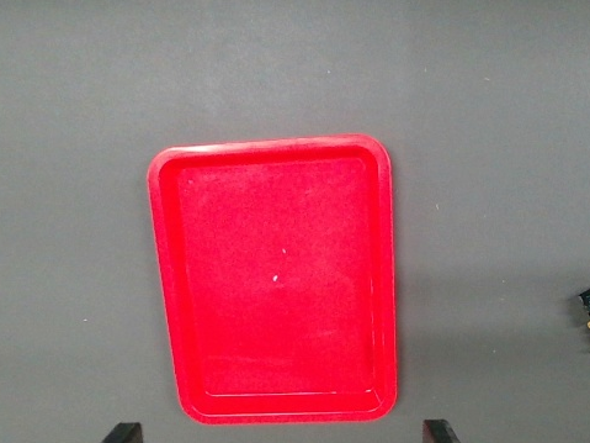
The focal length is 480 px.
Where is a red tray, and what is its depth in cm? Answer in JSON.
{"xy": [275, 232], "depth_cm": 55.3}
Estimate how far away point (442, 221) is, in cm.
54.0
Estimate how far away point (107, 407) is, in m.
0.623
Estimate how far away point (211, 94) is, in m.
0.521
